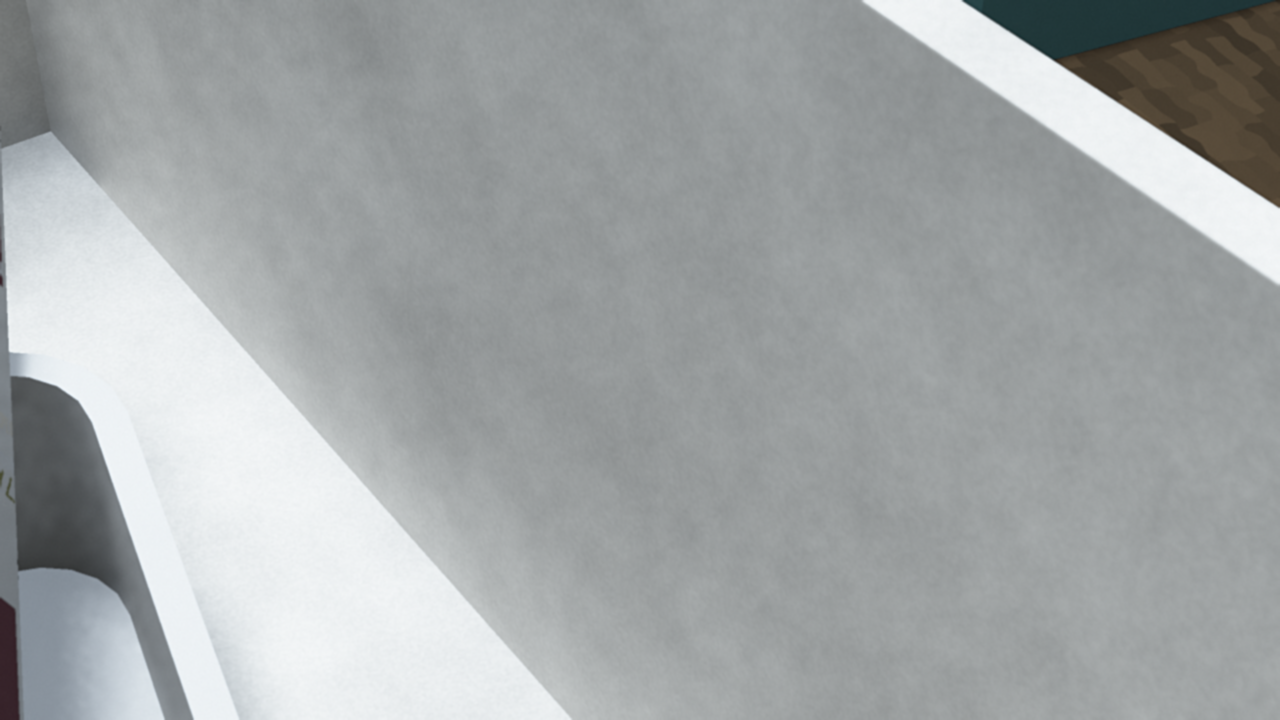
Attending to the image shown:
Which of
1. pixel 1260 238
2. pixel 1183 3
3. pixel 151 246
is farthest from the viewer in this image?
pixel 1183 3

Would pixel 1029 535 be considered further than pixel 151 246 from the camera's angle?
No

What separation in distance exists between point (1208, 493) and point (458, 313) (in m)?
0.155

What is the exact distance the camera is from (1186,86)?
5.398 ft

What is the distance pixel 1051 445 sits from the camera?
8.72 inches

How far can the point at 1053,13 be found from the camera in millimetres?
1630

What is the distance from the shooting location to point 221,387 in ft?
1.376

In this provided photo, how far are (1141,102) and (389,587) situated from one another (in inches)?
52.72

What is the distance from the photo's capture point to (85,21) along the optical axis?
1.415 ft

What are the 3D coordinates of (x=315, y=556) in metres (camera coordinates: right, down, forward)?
(-0.059, 0.036, 0.386)

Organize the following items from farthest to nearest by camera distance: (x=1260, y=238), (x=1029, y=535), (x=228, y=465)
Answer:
(x=228, y=465), (x=1029, y=535), (x=1260, y=238)

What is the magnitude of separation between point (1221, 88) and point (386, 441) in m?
1.375

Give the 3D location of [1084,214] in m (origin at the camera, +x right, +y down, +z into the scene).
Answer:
(0.043, -0.014, 0.203)

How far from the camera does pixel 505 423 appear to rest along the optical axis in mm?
335

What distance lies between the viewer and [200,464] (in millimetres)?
403

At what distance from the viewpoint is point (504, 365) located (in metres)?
0.327

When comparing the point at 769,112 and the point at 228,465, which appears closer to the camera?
the point at 769,112

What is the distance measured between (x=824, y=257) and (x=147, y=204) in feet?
0.777

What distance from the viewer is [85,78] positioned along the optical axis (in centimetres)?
44.6

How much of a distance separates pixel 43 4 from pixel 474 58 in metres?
0.189

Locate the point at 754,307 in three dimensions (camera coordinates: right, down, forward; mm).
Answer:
(14, -6, 260)

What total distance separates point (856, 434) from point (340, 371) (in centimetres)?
15.8

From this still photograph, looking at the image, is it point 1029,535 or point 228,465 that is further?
point 228,465
